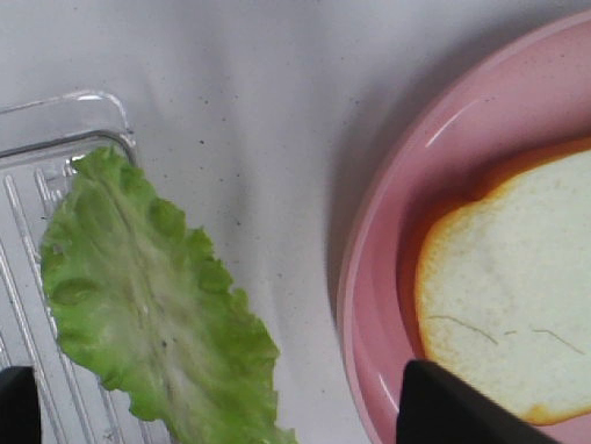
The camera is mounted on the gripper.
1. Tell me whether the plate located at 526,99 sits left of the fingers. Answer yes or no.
no
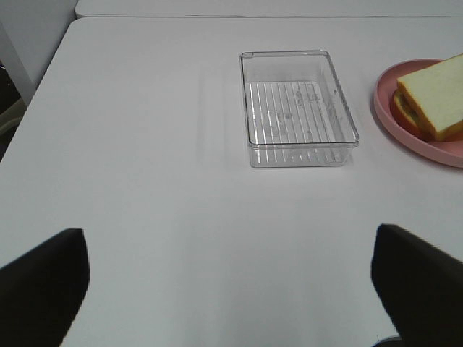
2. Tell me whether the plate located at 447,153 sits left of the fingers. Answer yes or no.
no
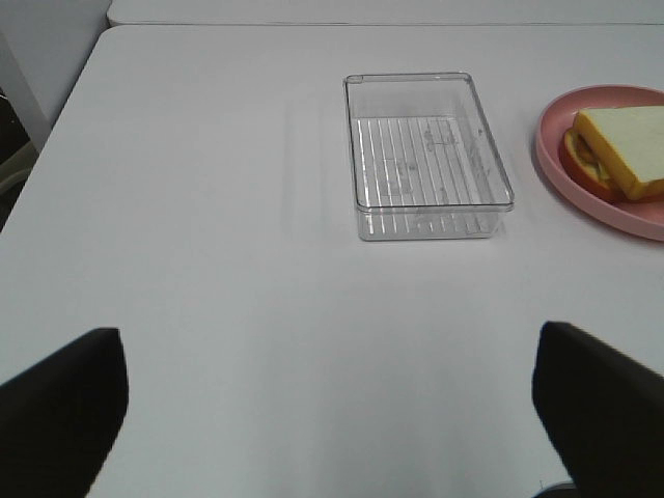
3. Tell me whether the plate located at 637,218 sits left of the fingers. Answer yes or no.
no
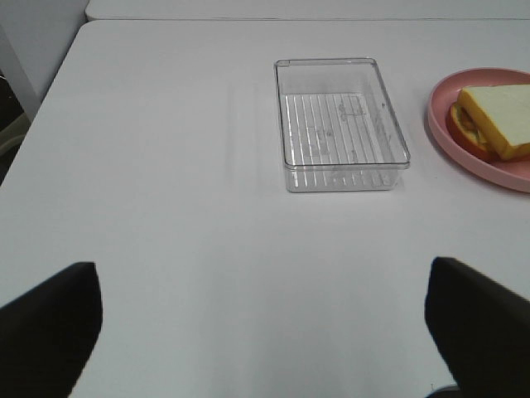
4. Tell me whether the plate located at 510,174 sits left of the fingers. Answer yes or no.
no
